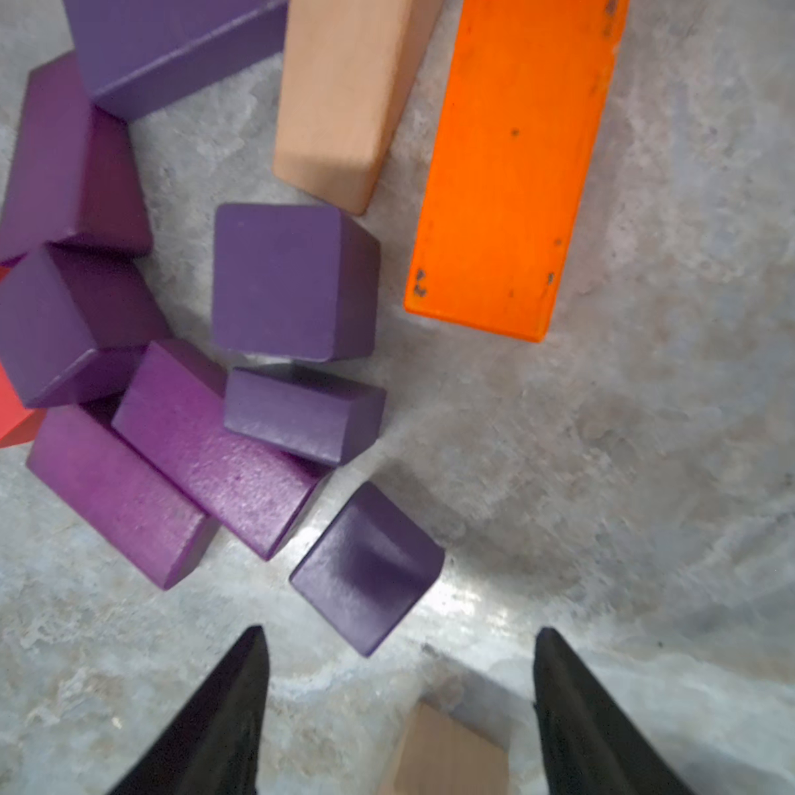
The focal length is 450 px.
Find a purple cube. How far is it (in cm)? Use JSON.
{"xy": [367, 568], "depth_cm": 11.0}
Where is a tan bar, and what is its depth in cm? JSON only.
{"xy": [443, 754], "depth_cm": 12.1}
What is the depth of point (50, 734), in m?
0.16
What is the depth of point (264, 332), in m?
0.10
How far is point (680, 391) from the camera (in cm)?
10.6
